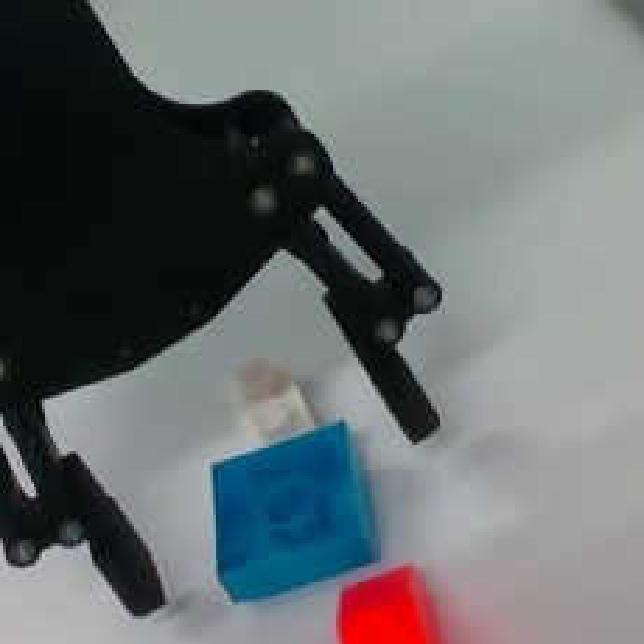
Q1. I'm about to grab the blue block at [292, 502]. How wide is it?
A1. 3.3 cm

